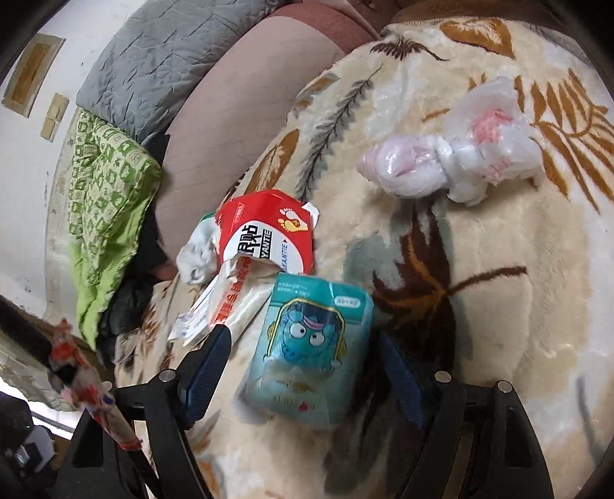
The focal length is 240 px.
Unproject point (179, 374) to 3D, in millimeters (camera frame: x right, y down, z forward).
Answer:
(-46, 41, 73)

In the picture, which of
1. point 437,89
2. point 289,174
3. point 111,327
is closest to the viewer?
point 437,89

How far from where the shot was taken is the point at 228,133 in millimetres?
382

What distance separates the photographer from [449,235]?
10.0 cm

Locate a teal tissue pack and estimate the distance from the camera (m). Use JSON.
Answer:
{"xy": [310, 346], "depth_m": 0.111}

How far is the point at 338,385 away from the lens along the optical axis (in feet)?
0.336

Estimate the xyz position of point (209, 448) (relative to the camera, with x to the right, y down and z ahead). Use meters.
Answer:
(-0.094, 0.183, 0.169)

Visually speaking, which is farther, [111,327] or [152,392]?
[111,327]

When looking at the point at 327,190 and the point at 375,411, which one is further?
the point at 327,190

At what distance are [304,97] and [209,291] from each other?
0.352m

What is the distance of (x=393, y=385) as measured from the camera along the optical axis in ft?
0.268

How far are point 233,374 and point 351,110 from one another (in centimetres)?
28.7

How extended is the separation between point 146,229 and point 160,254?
0.074 metres

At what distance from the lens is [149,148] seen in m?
0.395

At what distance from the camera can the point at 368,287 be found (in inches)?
5.01

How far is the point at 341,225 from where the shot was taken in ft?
0.529

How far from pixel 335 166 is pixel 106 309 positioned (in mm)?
669

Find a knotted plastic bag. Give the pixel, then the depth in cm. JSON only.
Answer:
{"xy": [452, 161], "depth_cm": 8.0}

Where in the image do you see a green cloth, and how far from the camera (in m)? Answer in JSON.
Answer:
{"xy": [104, 214], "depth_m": 0.383}

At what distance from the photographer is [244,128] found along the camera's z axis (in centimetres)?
38.2
